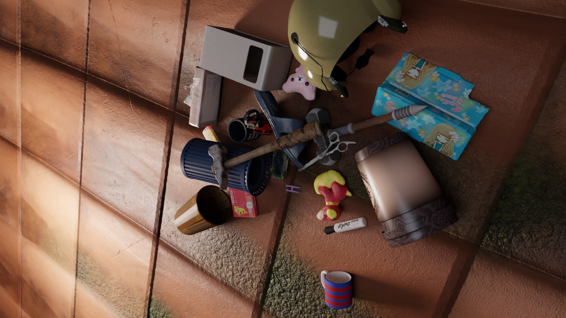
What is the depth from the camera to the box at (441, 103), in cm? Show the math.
Opposite edges: (386, 78), (475, 130)
True span across the line of sight ≈ 23.0 cm
Apparent span = √((475 − 386)² + (130 − 78)²) = 103 px
Focal length ≈ 410 px
Distance = focal length × true span ÷ apparent span = 410 × 23.0 ÷ 103 = 91.6 cm
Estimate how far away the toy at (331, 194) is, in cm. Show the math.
Opposite edges: (332, 169), (332, 220)
True span across the line of sight ≈ 13.7 cm
Apparent span = 220 − 169 = 51 px
Distance = focal length × true span ÷ apparent span = 410 × 13.7 ÷ 51 = 110.1 cm
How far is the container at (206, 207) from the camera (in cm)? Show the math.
Opposite edges: (182, 233), (225, 192)
True span across the line of sight ≈ 19.5 cm
Apparent span = √((225 − 182)² + (233 − 192)²) = 59 px
Distance = focal length × true span ÷ apparent span = 410 × 19.5 ÷ 59 = 135.5 cm
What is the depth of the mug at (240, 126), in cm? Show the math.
Opposite edges: (249, 110), (249, 141)
True span across the line of sight ≈ 9.0 cm
Apparent span = 141 − 110 = 31 px
Distance = focal length × true span ÷ apparent span = 410 × 9.0 ÷ 31 = 119.0 cm
